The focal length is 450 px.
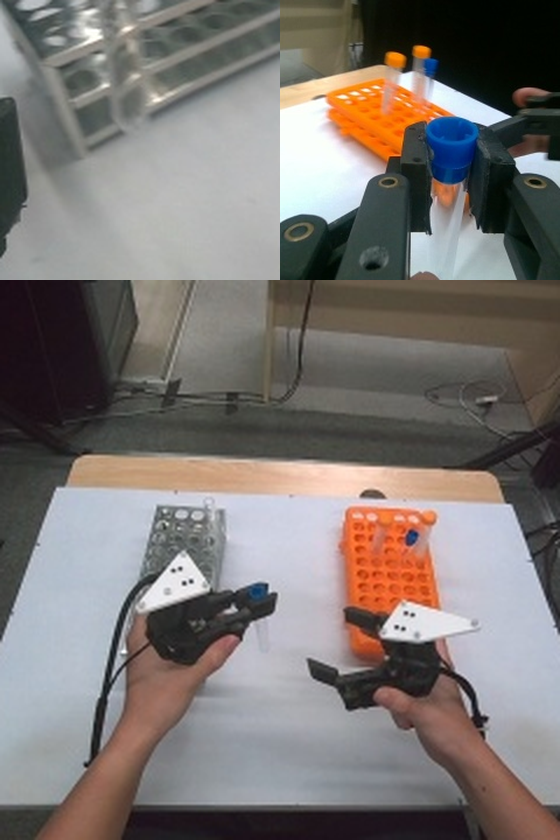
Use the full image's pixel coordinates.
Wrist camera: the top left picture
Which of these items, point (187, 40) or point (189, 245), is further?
point (187, 40)

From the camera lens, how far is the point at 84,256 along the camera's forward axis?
228mm

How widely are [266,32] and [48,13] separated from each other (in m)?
0.141

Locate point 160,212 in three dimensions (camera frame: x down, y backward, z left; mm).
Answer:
(38, -238, -12)

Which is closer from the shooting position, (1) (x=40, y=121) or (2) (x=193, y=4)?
(2) (x=193, y=4)

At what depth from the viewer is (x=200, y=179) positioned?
0.249 meters

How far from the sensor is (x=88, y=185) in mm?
260

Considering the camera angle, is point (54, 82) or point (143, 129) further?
point (143, 129)

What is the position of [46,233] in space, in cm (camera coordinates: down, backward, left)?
(4.8, -24.3, 4.8)

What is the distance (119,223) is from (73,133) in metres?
0.058

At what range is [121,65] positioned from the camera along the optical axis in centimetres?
14.8

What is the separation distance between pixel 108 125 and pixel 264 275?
124mm

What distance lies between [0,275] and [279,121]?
17.5cm

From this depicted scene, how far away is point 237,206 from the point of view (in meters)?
0.232

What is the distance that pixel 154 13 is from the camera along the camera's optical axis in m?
0.242

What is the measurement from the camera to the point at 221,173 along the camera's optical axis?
0.816 ft

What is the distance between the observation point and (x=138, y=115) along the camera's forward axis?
0.163m
